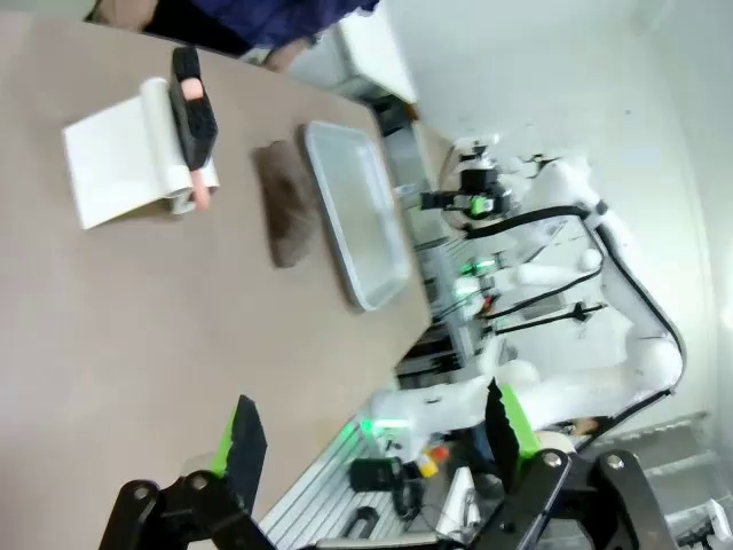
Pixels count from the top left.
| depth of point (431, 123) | 3.81 m |
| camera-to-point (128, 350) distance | 0.33 m |
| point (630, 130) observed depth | 2.96 m |
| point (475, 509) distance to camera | 1.25 m |
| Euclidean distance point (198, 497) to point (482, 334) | 2.51 m |
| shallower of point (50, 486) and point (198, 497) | point (198, 497) |
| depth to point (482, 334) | 2.49 m |
